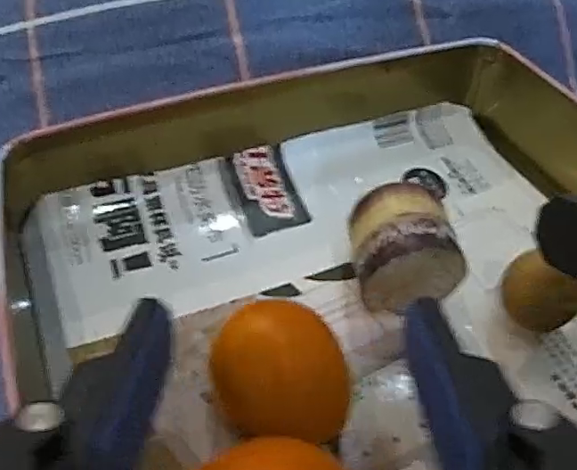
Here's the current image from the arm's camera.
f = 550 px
tin tray visible? Write 1 for yes and 0 for no.
Answer:
1
When you look at this photo, can you tell me which of the two, pixel (417, 340) or pixel (326, 210), is positioned farther away from the camera that took it?
Answer:
pixel (326, 210)
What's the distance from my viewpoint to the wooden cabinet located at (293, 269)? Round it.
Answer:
not in the image
